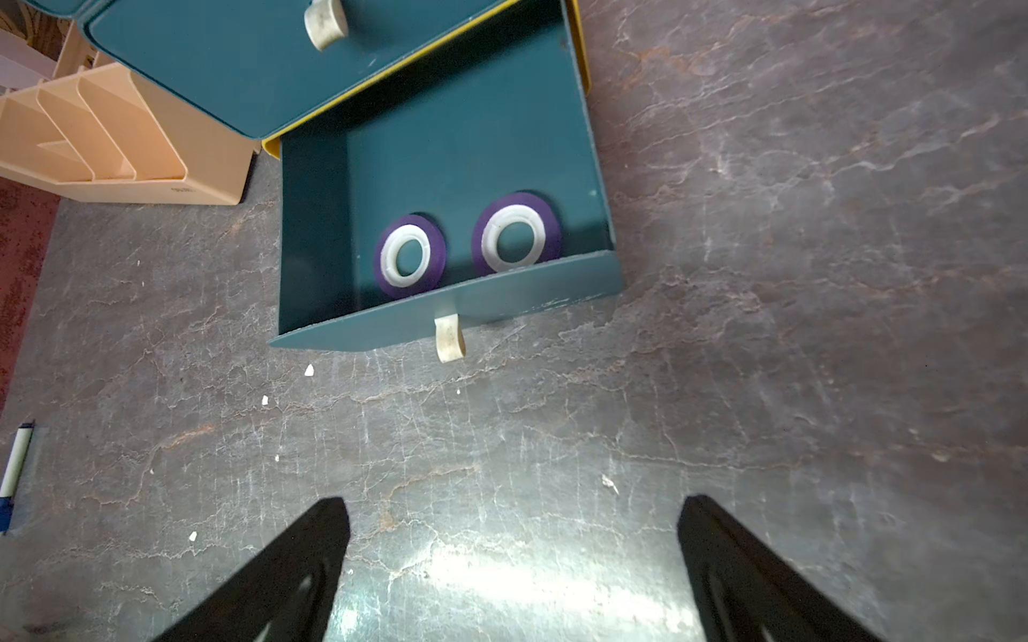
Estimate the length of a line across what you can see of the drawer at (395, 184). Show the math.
Physical size ≈ 18.9 cm
Opposite edges: (283, 208), (593, 144)
Size in pixels = √((593 - 283)² + (208 - 144)²) = 317 px
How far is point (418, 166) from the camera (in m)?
0.256
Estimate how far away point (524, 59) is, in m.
0.236
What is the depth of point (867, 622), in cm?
13.9
